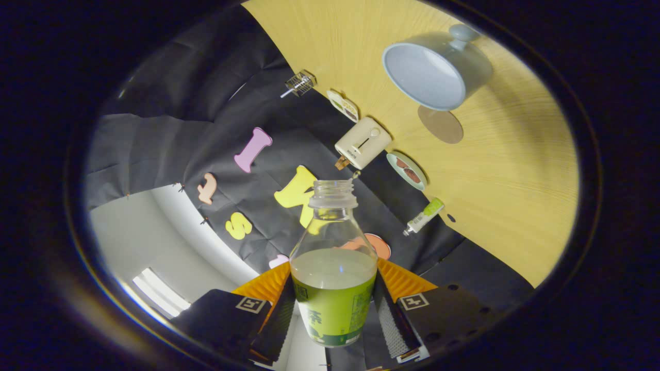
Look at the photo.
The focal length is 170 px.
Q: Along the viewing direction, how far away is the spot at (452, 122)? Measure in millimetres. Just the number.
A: 223
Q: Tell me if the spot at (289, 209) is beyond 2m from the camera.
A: no
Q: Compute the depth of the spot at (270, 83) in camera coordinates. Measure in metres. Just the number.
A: 0.730
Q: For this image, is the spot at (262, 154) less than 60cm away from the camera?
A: no
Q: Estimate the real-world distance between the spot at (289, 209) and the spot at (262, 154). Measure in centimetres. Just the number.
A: 40.8
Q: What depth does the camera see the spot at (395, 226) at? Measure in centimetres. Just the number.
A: 87.7
